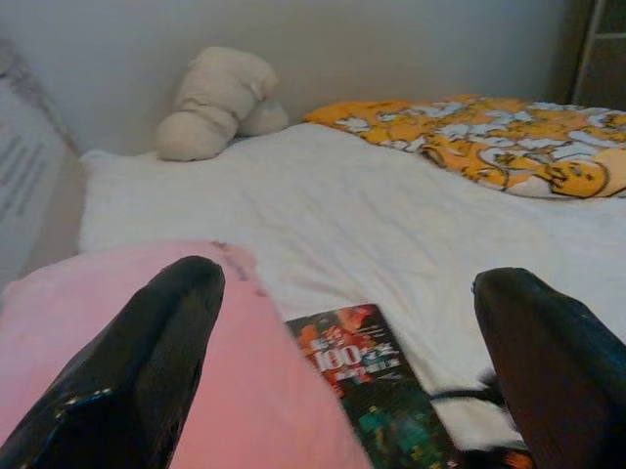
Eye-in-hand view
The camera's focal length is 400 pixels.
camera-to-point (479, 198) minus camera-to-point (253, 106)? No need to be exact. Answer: -0.45 m.
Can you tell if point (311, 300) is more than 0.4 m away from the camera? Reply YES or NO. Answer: YES.
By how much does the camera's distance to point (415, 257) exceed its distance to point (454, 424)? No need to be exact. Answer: 0.24 m.
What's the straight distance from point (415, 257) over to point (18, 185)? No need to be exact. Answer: 0.58 m.
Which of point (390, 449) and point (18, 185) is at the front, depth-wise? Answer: Point (390, 449).
